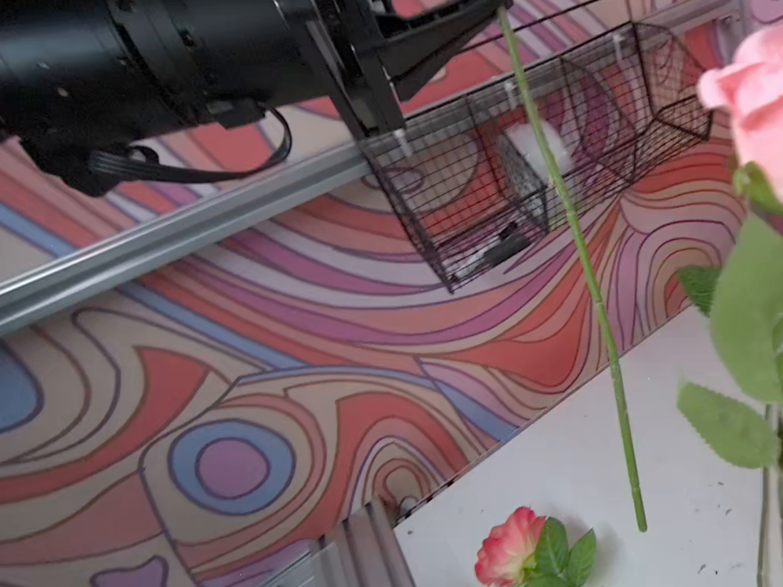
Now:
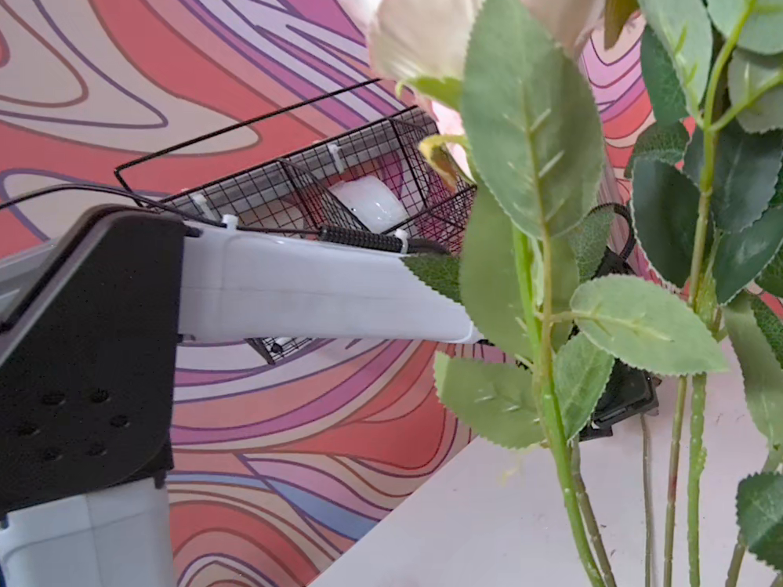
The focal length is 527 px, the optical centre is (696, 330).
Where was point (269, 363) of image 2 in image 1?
[444, 284]
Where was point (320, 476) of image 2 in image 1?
[476, 383]
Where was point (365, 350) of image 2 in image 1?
[520, 276]
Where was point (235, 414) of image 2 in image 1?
[415, 323]
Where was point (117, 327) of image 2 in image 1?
moved
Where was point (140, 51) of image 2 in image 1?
out of view
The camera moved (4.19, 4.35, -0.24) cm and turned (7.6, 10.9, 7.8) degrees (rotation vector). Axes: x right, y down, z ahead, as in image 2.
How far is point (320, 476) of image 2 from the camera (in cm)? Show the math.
Same point in image 1: (476, 383)
Lens distortion: small, but non-square pixels can throw off triangulation
Depth ≈ 63.5 cm
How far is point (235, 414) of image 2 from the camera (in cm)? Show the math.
Same point in image 1: (415, 323)
Lens distortion: small
Corrected for the turn = (415, 323) rotated by (-7.6, -10.9, -7.8) degrees = (272, 449)
Parallax in x = 272 − 235 = 37 px
Pixels from centre = 272 − 696 = -424 px
Depth = (focal length × move right − pixels from centre × move ahead) ÷ parallax = (527 × 4.19 − (-424) × (-0.24)) ÷ 37 = (2208.13 − 101.76) ÷ 37 = 2106.37 ÷ 37 = 56.9 cm
